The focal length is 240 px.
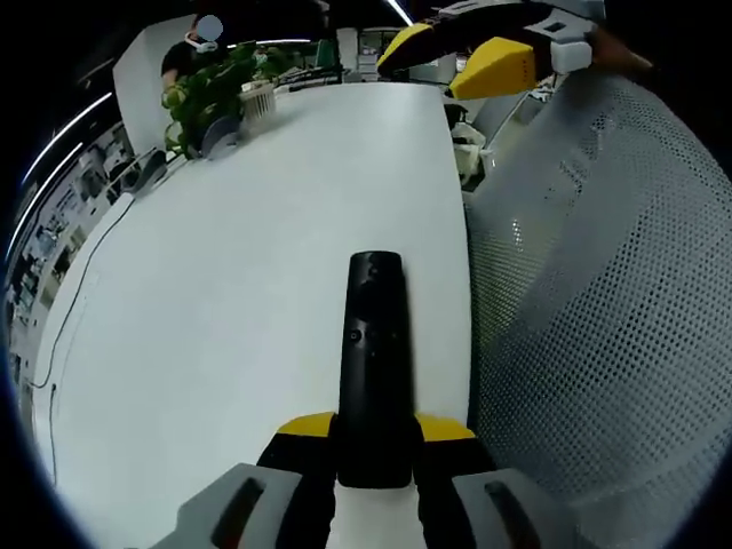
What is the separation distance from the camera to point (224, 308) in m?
0.166

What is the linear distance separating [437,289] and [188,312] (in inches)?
8.31

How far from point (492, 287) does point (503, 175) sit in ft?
0.348

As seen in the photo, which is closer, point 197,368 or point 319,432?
point 319,432

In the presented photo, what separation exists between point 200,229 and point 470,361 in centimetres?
31.4

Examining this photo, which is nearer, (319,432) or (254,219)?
(319,432)

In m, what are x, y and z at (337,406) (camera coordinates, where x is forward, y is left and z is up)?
(0.128, 0.024, -0.064)

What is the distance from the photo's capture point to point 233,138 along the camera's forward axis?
1.260 feet

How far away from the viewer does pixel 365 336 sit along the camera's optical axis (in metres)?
0.131

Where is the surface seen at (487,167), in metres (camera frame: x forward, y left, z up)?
(0.754, -0.409, 0.486)

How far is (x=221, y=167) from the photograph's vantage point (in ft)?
1.096

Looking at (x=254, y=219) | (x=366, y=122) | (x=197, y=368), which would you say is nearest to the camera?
(x=197, y=368)

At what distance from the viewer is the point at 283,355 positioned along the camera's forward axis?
0.146 metres

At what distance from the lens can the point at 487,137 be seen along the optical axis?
2.440ft

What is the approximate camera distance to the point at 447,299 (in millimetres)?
167

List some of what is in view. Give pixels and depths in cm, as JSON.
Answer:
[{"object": "black remote", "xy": [375, 365], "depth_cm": 12.1}]

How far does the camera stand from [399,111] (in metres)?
0.467

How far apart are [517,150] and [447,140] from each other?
23.3cm
